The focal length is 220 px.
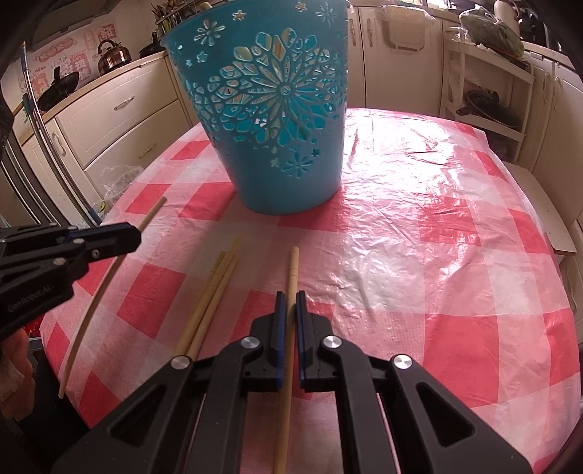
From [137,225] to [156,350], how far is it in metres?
0.155

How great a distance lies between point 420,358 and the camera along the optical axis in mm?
93

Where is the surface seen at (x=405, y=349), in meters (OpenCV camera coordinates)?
(0.061, 0.056, 0.099)

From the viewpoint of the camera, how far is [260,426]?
0.086 m

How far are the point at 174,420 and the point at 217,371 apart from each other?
0.023 m

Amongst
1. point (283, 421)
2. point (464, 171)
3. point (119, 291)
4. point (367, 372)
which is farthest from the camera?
point (464, 171)

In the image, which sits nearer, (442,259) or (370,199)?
(442,259)

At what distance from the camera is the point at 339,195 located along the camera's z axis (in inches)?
7.29

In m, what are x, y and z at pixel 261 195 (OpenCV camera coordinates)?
(-0.023, -0.037, 0.168)

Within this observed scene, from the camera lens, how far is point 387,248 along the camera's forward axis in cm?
14.3

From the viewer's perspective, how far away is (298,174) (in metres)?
0.151

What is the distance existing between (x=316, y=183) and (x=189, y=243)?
11.6cm

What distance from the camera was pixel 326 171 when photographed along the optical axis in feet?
0.523

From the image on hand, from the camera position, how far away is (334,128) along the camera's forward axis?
0.445ft

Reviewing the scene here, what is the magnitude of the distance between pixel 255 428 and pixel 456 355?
114mm

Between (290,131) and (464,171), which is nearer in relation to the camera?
(290,131)

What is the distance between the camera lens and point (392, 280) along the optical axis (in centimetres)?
12.8
